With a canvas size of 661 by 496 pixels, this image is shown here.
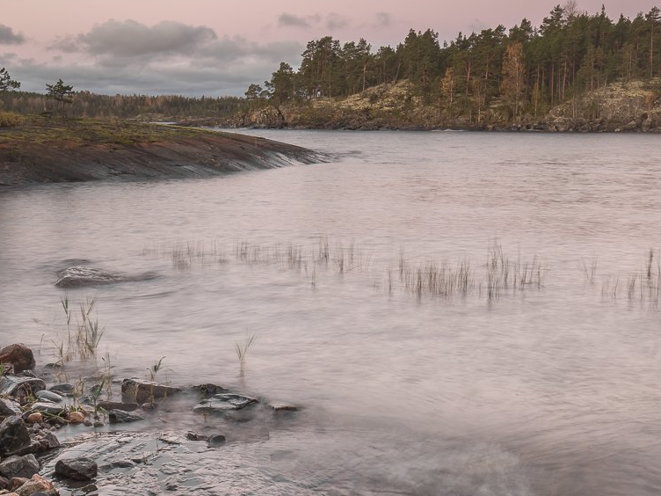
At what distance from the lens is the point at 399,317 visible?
13554mm

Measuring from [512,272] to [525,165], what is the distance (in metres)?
44.5

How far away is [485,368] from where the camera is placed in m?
10.7

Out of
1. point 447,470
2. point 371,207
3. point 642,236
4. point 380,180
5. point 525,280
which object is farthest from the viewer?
point 380,180

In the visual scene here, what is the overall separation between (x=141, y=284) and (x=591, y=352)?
10.6m

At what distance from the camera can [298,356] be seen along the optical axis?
1121cm

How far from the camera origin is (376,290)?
1574cm

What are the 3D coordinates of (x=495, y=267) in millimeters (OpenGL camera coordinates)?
(4491, -539, -18039)

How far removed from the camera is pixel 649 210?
99.7 ft

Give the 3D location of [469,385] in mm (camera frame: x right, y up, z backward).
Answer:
(2098, -2073, -9977)

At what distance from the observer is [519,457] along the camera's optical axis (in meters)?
7.55

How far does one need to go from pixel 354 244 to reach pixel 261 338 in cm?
1059

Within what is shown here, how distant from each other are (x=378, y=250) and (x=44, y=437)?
15241 mm

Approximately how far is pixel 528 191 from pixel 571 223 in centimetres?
1297

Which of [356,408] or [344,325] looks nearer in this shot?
[356,408]

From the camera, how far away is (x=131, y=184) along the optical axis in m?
39.8

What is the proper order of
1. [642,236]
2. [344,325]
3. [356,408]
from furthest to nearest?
1. [642,236]
2. [344,325]
3. [356,408]

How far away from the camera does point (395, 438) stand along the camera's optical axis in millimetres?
8002

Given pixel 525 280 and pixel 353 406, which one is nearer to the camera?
pixel 353 406

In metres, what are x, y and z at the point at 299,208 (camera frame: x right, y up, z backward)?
(-1.52, 1.90, -31.90)

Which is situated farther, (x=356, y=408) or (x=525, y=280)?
(x=525, y=280)

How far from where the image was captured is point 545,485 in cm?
692

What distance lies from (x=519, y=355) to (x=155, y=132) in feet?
139
